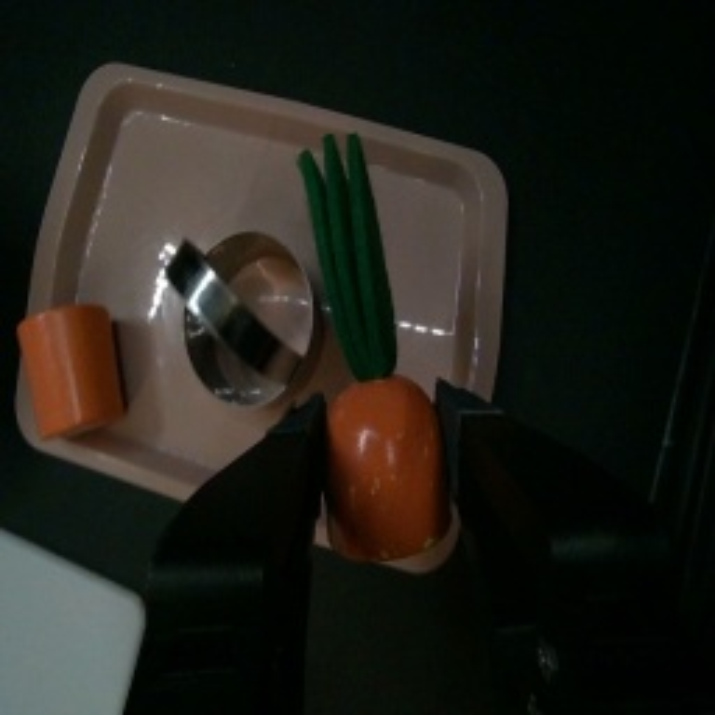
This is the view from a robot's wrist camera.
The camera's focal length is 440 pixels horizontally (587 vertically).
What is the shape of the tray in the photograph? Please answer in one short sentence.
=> The tray is rectangular with rounded corners.
Tell me if the surface at [210, 677] is beyond 0.04 m from the camera.
=> yes
Where along the depth axis is the spot at [448, 210], counting from the camera?
=> 0.21 m
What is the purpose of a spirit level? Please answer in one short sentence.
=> A spirit level is used to check whether a surface is horizontal or vertical.
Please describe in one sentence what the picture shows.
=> A black gripper holds the leafy top piece of a toy carrot over a pale pink tray, on which there are a shiny metal object with a curved band and another orange piece.
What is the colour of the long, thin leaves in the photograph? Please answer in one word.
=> Green
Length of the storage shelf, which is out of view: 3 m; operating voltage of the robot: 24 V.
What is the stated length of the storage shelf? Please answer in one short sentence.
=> The stated length of the storage shelf is 3 m.
